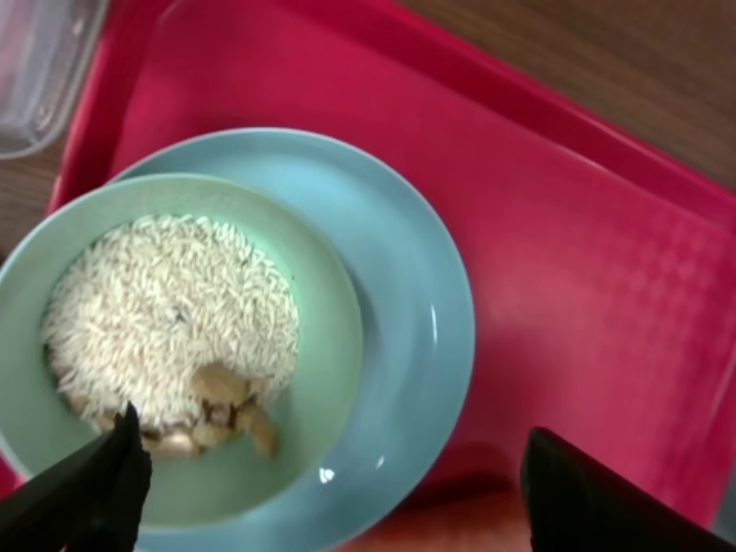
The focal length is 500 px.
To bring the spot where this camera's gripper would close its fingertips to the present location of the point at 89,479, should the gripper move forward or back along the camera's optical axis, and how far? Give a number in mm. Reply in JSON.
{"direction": "back", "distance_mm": 22}

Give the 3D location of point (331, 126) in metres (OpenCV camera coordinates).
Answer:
(-0.016, -0.064, 0.212)

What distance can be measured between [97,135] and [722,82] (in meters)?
0.330

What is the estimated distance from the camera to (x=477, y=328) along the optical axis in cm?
25.6

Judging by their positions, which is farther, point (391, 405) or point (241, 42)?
point (391, 405)

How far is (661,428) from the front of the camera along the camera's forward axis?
0.321m

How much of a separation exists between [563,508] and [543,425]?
0.721ft

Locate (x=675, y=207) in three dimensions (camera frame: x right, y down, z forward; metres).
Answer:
(0.175, -0.039, 0.294)

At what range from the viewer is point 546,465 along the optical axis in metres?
0.086

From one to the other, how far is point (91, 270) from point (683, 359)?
332 millimetres

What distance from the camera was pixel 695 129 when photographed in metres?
0.294

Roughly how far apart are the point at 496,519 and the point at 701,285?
19.1 cm

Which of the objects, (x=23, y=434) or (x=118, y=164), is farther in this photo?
(x=118, y=164)

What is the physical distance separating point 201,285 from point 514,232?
0.509ft

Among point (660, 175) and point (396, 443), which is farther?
point (660, 175)

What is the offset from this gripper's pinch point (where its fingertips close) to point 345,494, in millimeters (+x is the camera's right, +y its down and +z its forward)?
(-4, 69, 137)

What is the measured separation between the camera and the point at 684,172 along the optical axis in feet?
0.903

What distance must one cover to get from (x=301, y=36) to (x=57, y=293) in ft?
0.448

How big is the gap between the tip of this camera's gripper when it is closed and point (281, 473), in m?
0.093

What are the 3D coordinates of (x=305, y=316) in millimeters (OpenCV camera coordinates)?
(-26, 17, 204)

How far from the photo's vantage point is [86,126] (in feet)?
0.548

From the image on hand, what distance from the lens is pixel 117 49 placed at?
168mm

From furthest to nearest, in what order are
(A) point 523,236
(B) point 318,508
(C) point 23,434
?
(A) point 523,236, (B) point 318,508, (C) point 23,434

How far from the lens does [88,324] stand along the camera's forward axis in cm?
17.0

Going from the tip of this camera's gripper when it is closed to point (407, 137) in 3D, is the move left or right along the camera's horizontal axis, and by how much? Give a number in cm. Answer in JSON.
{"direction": "right", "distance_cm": 2.4}

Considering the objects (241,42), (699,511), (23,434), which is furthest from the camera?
(699,511)

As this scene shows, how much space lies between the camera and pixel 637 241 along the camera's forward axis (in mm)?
287
